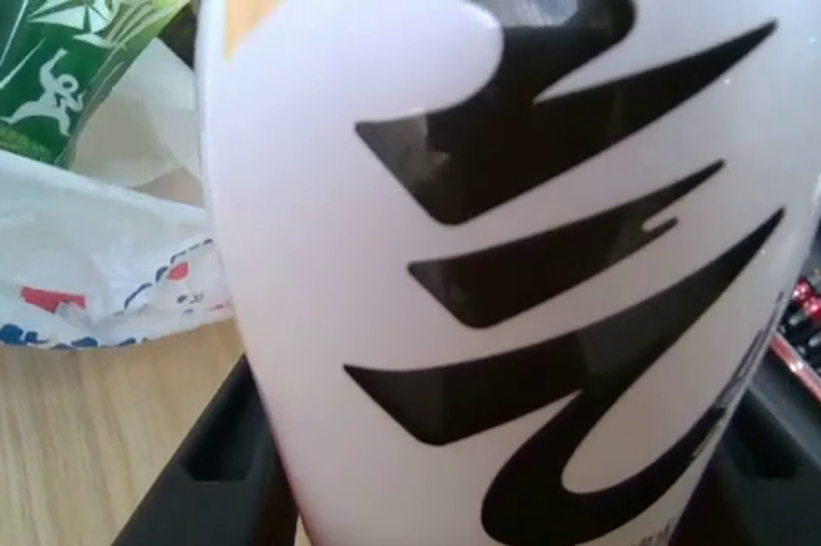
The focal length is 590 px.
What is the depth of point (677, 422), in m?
0.066
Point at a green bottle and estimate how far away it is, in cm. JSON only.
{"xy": [35, 64], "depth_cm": 26.5}
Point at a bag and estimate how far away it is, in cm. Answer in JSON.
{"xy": [18, 252], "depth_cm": 22.0}
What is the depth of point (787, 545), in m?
0.069
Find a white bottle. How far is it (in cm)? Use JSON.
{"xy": [516, 174], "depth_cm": 4.9}
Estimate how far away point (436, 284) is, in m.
0.055
